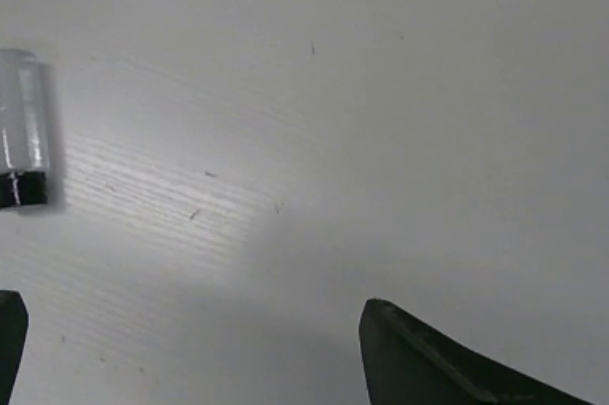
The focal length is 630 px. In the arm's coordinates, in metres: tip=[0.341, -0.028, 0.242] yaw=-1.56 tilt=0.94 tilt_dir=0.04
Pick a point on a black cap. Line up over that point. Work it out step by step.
Black cap: at (16, 188)
Going straight down, the gripper lands at: (219, 286)
Error right in the image ≈ -0.115 m
Error up in the image ≈ 0.056 m
Image right, in the arm's axes = (cos(yaw), sin(yaw)) = (cos(-1.56), sin(-1.56)) = (0.011, -1.000)
Image up, in the arm's axes = (-sin(yaw), cos(yaw)) = (1.000, 0.011)
Move = error right · image right + error up · image up = -0.115 · (0.011, -1.000) + 0.056 · (1.000, 0.011) = (0.055, 0.116) m
Goal = tip + move = (0.341, -0.028) + (0.055, 0.116) = (0.396, 0.088) m
Distance to move = √(0.055² + 0.116²) = 0.128 m
Lined up before the move (within 0.02 m)? 0.128 ≥ 0.02, so no
